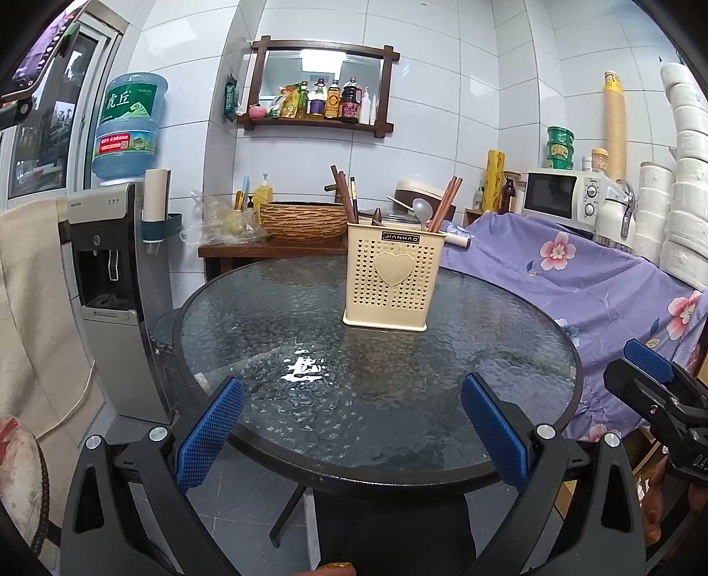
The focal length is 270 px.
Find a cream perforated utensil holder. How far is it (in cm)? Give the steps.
Location: (392, 265)
Edges: (347, 274), (435, 281)
Size in the image = √((435 - 347)² + (281 - 274)²) = 88 px
Real size ≈ 12.9 cm
Depth = focal length · real size / size in the image = 270 · 12.9 / 88 = 39.6 cm
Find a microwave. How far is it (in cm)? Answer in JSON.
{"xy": [561, 196], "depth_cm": 81.5}
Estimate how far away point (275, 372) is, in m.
0.296
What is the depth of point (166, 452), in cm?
6.0
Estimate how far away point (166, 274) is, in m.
0.889
